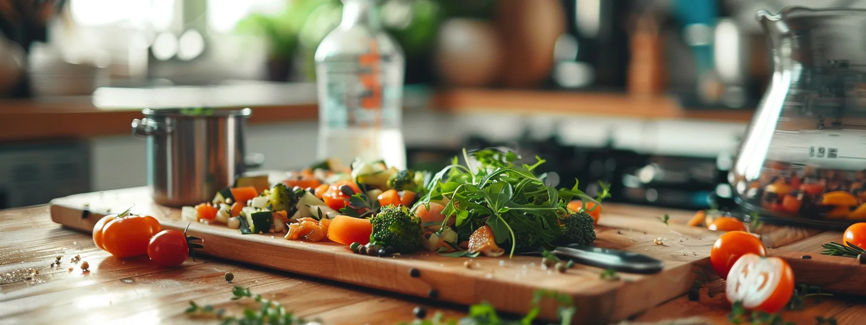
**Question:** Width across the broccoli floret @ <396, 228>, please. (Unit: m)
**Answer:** Roughly 0.037 m.

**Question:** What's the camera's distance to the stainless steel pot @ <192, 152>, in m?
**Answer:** About 1.035 m from the camera.

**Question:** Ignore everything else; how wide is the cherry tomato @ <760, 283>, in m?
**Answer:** It measures about 0.034 m.

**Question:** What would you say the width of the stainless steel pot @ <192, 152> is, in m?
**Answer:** Somewhere near 0.106 m.

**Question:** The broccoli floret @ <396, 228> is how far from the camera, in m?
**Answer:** It's roughly 0.817 m from the lens.

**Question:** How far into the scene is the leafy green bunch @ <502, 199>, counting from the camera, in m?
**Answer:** Roughly 0.834 m from the viewpoint.

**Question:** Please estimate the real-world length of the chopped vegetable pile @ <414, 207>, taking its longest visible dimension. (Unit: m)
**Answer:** That's around 0.306 m.

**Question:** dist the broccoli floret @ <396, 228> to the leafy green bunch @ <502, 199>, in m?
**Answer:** Around 0.079 m, point to point.

